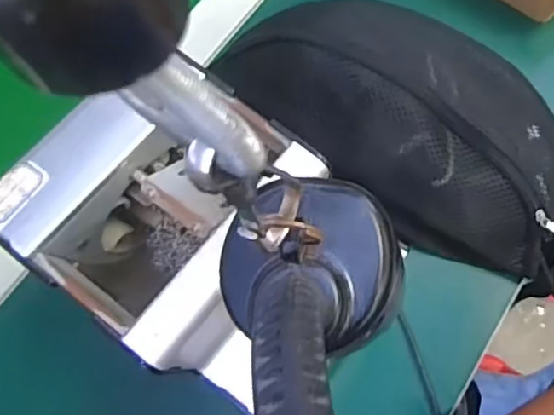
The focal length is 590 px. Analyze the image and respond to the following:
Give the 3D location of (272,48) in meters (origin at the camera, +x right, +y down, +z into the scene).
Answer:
(-0.001, -0.112, 0.416)

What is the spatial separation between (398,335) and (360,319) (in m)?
0.308

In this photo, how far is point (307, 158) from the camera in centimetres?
30.9

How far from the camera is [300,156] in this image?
309mm

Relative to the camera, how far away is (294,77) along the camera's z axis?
420 millimetres

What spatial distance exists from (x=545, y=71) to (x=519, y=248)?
0.159 m

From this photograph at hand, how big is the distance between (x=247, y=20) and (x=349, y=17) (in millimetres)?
101

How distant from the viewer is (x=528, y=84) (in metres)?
0.432

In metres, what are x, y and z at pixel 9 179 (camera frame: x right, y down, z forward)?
(-0.123, -0.016, 0.326)

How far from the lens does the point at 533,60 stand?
45.0 centimetres

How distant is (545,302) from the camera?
107.6cm

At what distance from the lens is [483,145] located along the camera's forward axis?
37.4cm

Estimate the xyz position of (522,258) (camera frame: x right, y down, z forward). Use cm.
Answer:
(17.2, 3.7, 39.5)

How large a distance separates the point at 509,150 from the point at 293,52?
6.45 inches

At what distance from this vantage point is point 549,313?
106.7 cm

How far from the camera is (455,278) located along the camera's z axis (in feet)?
1.847
